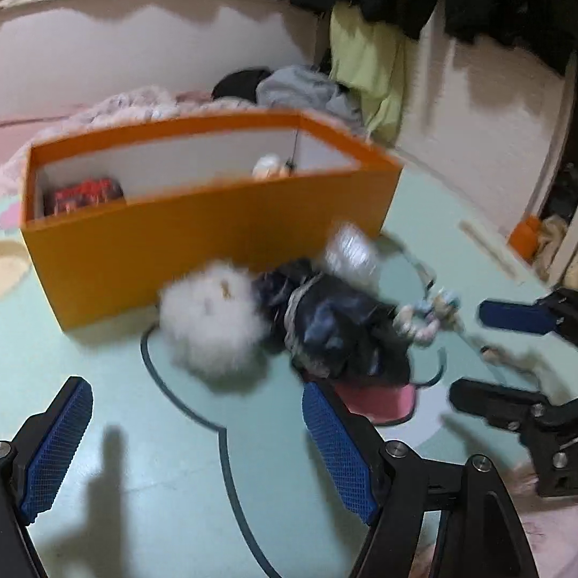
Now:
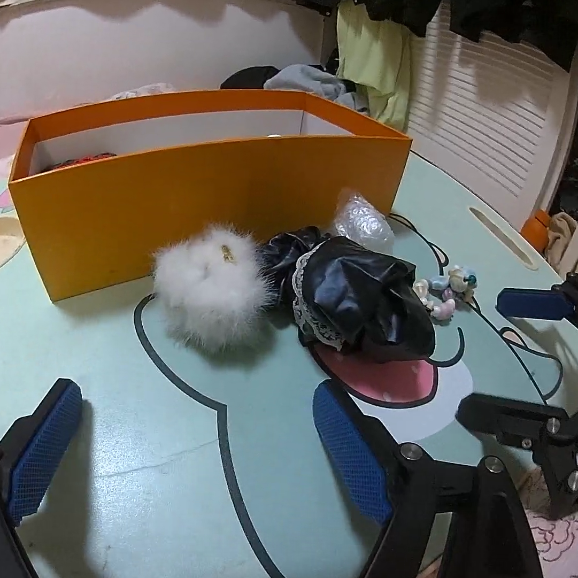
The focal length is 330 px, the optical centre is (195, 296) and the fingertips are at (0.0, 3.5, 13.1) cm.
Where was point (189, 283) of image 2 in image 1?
[192, 318]
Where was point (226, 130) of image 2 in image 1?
[223, 157]
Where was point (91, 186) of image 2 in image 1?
[100, 231]
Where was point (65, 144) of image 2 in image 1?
[66, 168]
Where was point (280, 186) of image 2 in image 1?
[275, 222]
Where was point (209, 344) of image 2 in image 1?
[210, 374]
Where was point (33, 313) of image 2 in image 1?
[44, 341]
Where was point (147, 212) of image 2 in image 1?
[152, 252]
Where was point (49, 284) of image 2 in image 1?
[60, 313]
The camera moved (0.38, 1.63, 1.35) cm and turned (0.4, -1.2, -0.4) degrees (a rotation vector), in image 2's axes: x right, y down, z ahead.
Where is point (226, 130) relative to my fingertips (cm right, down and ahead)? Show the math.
Same point in image 1: (223, 157)
Lens distortion: too large to triangulate
Depth: about 25.0 cm
Right of the camera: about 2.6 cm
Down from the camera: about -13.9 cm
Offset = (right, down, depth) - fingertips = (2.6, -13.9, 25.0) - (0.0, 3.5, 13.1) = (2.6, -17.4, 11.9) cm
Between the fingers? no
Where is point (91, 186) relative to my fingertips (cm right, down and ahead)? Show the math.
Same point in image 1: (100, 231)
Lens distortion: too large to triangulate
Depth: about 12.2 cm
Right of the camera: about -4.1 cm
Down from the camera: about -4.4 cm
Offset = (right, down, depth) - fingertips = (-4.1, -4.4, 12.2) - (0.0, 3.5, 13.1) = (-4.1, -7.9, -0.9) cm
Between the fingers? no
